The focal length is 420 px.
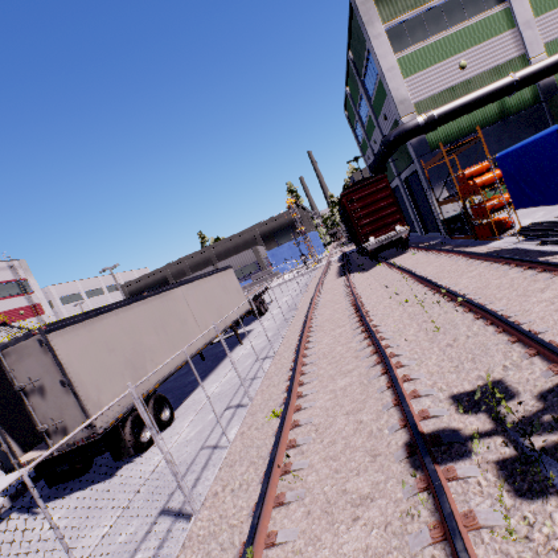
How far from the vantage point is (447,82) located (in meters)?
24.4

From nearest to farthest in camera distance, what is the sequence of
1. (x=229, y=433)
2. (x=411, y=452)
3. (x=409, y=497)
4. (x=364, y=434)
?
(x=409, y=497), (x=411, y=452), (x=364, y=434), (x=229, y=433)

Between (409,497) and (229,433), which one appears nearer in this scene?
(409,497)

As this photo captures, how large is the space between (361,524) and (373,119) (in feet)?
109

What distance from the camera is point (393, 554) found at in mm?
3604

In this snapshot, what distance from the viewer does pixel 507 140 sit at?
79.3 ft

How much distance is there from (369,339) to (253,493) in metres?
5.62

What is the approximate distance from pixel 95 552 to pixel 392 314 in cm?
889

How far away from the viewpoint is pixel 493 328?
24.2ft

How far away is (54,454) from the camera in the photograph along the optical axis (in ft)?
34.3

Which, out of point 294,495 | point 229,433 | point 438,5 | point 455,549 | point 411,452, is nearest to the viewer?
point 455,549

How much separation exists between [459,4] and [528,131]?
27.2 ft

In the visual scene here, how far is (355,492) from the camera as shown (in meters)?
4.74

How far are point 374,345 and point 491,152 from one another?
20364mm

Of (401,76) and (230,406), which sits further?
(401,76)

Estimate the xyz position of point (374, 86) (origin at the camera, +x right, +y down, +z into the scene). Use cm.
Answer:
(674, -1317, 2902)

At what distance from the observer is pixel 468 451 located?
4499 mm

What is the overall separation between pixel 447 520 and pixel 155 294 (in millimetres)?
13491

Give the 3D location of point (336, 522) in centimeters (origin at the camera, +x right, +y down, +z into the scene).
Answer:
(63, 262, 439)

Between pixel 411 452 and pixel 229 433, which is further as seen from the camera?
pixel 229 433

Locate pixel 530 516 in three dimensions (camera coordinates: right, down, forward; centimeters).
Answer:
(218, 205, 334)

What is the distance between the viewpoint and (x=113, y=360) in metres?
11.9

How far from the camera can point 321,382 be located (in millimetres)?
8957
